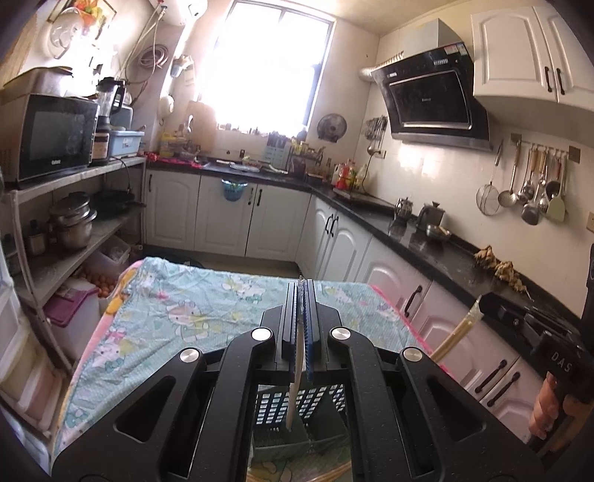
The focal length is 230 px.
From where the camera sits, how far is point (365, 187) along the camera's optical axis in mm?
1925

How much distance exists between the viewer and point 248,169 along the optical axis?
1710 millimetres

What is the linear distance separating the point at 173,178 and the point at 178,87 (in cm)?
97.4

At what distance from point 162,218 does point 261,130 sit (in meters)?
1.196

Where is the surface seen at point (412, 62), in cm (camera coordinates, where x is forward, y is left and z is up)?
(93.2, -68.6, 103.0)

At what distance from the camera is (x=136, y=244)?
1.330m

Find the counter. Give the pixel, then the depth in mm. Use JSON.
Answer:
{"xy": [396, 233], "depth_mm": 876}

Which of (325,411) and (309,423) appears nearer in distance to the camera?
(325,411)

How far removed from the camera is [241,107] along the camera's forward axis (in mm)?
1881

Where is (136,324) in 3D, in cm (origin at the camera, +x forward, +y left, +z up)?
(36.2, 33.2, -18.2)

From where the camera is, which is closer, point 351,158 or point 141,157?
point 141,157

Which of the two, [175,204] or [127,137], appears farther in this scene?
[175,204]

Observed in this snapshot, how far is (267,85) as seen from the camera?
1868mm

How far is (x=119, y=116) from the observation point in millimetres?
987

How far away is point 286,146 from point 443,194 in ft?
4.720

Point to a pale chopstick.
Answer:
(293, 393)

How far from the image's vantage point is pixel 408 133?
1.363 metres

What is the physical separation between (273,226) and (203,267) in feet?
1.997

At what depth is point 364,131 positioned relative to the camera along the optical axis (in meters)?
2.048
